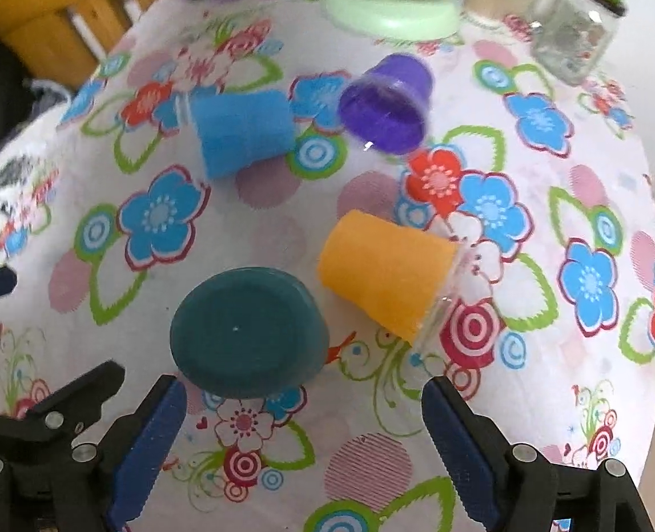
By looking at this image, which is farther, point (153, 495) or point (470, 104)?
point (470, 104)

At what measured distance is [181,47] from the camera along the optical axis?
0.343 m

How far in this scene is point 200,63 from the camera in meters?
0.330

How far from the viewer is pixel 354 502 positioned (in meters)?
0.202

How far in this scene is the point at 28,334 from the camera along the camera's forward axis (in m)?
0.239

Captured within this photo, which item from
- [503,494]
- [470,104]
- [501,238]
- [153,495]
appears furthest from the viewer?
[470,104]

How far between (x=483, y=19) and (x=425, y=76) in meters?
0.233

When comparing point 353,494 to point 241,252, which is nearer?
point 353,494

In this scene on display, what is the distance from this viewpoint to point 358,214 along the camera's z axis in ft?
0.706

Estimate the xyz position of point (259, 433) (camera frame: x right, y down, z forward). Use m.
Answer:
(-0.046, 0.115, 0.218)

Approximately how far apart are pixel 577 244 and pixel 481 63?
225 mm

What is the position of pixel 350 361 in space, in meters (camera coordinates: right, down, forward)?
(0.016, 0.064, 0.233)

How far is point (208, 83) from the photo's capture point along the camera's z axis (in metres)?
0.318

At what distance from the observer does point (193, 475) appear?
0.208 metres

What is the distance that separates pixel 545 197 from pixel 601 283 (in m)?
0.095

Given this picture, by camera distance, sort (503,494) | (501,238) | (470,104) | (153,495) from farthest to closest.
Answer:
(470,104)
(501,238)
(153,495)
(503,494)

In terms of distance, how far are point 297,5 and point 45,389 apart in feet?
1.692

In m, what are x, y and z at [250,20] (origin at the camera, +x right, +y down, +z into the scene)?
(-0.090, -0.310, 0.354)

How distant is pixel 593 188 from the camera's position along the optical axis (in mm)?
275

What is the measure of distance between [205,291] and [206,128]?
140 millimetres

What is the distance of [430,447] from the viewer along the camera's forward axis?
213mm

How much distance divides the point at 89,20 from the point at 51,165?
45.7 cm

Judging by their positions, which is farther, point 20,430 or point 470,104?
point 470,104
